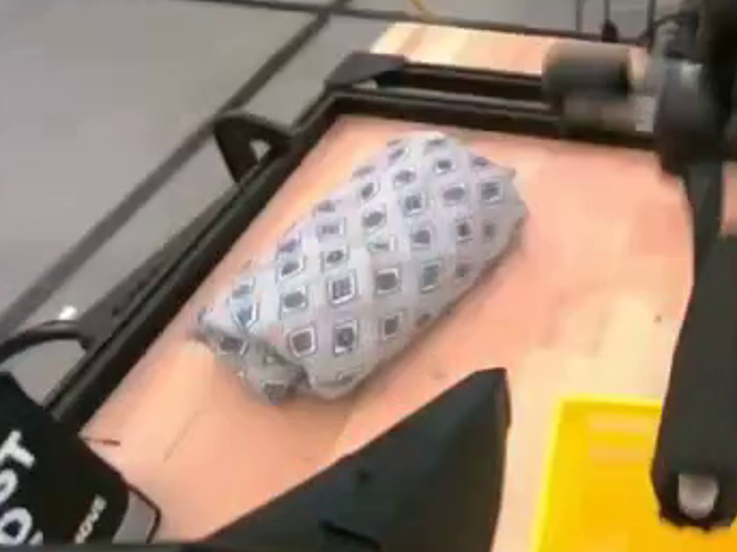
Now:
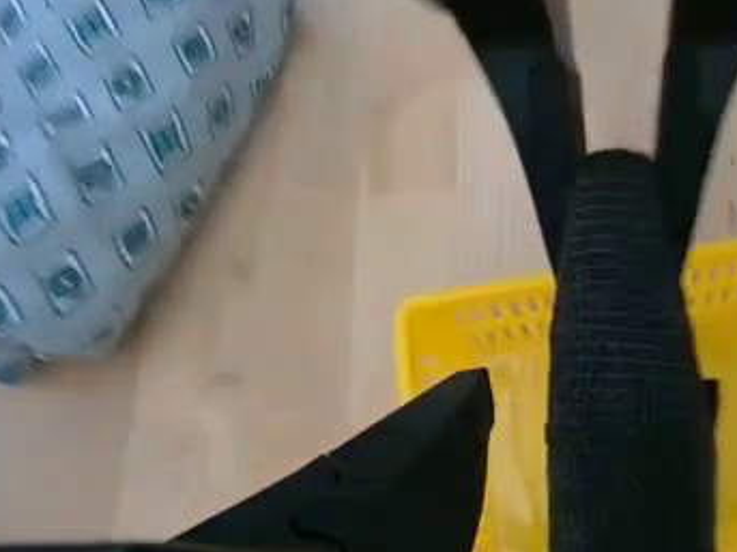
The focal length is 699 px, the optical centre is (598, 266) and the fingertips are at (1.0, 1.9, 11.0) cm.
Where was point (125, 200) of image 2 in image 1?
[396, 300]
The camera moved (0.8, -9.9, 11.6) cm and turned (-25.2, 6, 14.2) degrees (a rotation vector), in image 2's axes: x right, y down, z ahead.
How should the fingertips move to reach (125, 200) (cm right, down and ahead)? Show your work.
In image 1: (396, 300)
Lens distortion: small
Without the rotation = (396, 300) rotated by (25.2, -6, -14.2) degrees = (273, 42)
Parallax in y = 42 - 200 = -158 px
Pixels from centre = 42 - 266 = -224 px
Depth = (focal length * move down - pixels from centre * move ahead) / parallax = (699 * (-9.9) - (-224) * 11.6) / (-158) = (-6920.1 - (-2598.4)) / (-158) = -4321.7 / (-158) = 27.4 cm
Right of the camera ≈ -18.8 cm
Down from the camera ≈ -2.6 cm
Offset = (right, down, depth) - fingertips = (-18.8, -2.6, 27.4) - (1.0, 1.9, 11.0) = (-19.8, -4.5, 16.4) cm
If I closed now, would that point be between the fingertips? no
